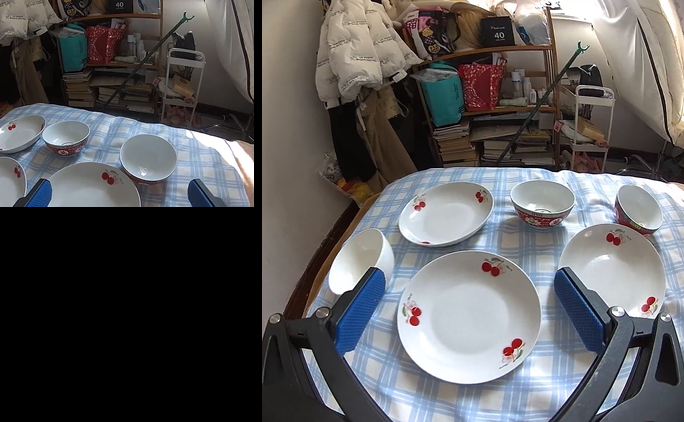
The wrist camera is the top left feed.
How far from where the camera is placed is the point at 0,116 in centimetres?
111.1

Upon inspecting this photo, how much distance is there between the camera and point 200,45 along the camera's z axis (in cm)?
107.8

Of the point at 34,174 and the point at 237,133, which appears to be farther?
the point at 237,133

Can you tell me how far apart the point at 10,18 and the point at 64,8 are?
363 millimetres

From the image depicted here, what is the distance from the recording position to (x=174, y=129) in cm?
44.9

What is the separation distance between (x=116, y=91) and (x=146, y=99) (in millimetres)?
228

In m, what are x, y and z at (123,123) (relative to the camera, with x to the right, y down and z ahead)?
(-0.010, 0.056, 0.455)

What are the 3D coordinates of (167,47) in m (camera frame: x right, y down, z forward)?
(0.249, -0.360, 0.947)

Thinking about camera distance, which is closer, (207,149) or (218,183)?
(218,183)

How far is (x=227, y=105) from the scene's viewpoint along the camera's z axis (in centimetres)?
122.4

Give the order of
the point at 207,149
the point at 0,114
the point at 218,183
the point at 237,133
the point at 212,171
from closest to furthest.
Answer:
the point at 218,183
the point at 212,171
the point at 207,149
the point at 237,133
the point at 0,114

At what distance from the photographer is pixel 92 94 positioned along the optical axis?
1.138 meters

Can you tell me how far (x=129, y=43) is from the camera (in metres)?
1.023

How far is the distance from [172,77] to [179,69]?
78 mm

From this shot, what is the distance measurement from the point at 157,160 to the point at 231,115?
3.579ft

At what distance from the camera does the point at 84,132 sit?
38.0 centimetres

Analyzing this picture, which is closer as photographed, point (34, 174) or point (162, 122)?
point (34, 174)

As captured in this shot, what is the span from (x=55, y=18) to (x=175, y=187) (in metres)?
1.081

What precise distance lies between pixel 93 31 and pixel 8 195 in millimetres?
950

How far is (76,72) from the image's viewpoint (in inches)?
41.96

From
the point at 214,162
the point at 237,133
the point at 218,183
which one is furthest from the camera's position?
the point at 237,133

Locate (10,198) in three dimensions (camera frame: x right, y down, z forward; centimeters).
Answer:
(-24.7, 18.6, 22.7)

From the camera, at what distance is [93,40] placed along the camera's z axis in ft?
3.142
